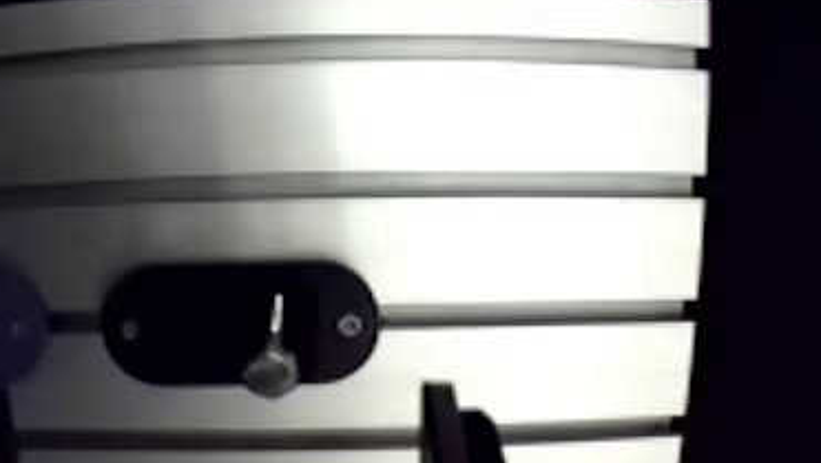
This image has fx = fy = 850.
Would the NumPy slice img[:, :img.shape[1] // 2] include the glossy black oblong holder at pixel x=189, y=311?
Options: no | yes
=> yes
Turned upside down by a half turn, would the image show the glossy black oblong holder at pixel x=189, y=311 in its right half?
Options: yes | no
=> yes
